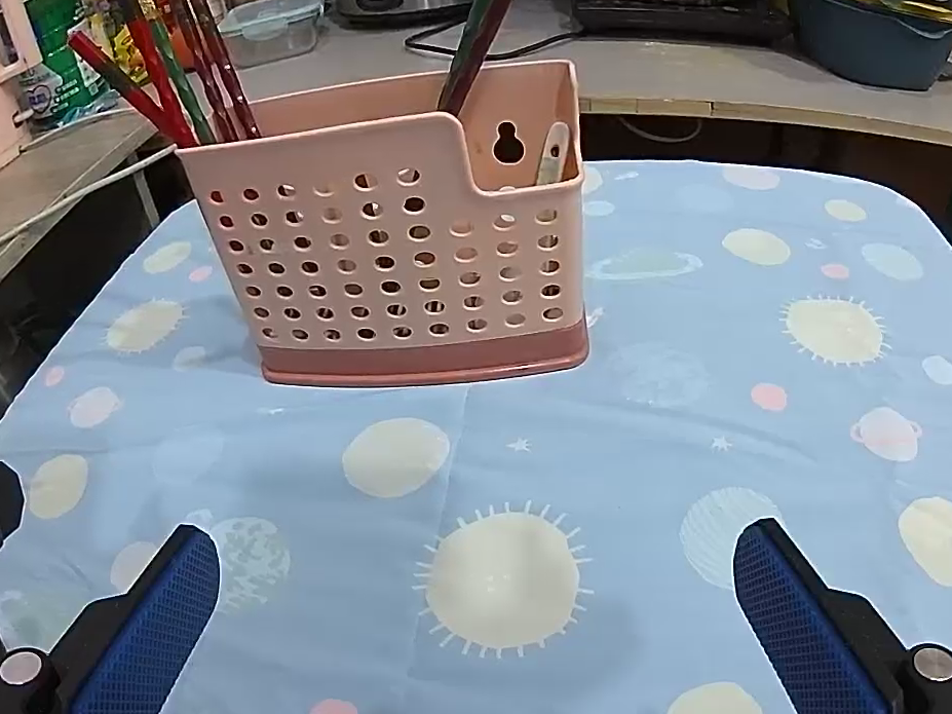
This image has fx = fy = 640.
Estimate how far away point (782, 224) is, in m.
0.42
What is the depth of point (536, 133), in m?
0.31
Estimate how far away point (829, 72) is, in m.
0.61
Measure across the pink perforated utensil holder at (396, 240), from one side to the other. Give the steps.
True span ≈ 15.8 cm
Edges: (374, 83), (401, 384)
Span in the image = √((401 - 374)² + (384 - 83)²) = 302 px
